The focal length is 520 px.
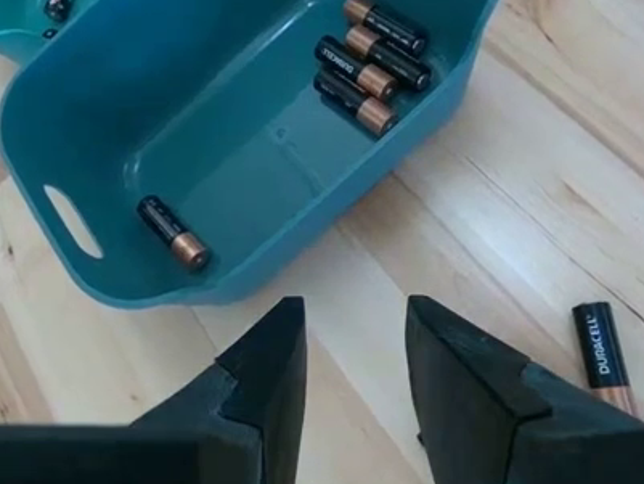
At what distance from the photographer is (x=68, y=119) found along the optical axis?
10.04 inches

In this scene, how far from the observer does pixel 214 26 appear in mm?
276

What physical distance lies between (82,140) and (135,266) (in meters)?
0.078

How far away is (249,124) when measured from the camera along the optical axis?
28.2 centimetres

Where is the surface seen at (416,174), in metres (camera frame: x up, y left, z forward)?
(0.033, -0.045, 0.254)

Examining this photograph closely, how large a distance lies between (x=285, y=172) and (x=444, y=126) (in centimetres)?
8.2

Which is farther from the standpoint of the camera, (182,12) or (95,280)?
(182,12)

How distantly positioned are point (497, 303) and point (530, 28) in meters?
0.140

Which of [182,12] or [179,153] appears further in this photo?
[179,153]

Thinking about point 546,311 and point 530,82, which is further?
point 530,82

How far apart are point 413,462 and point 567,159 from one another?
0.485 feet

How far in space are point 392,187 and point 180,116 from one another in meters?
0.130

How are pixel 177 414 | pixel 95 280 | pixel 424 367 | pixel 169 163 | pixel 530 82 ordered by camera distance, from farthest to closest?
pixel 169 163 → pixel 530 82 → pixel 95 280 → pixel 424 367 → pixel 177 414

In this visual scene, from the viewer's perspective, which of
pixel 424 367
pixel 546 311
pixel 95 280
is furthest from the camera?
pixel 546 311

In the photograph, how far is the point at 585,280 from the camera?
0.220 metres

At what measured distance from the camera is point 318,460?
0.227 m

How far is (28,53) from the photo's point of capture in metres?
0.265

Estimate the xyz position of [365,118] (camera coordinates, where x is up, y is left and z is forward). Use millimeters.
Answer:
(60, -21, 254)

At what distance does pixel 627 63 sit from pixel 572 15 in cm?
3.7

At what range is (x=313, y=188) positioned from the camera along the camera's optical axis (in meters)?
0.261

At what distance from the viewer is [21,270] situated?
30.2 centimetres

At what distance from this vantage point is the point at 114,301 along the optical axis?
0.606 ft

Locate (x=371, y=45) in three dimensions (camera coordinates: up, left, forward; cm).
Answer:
(9.9, -2.5, 26.3)
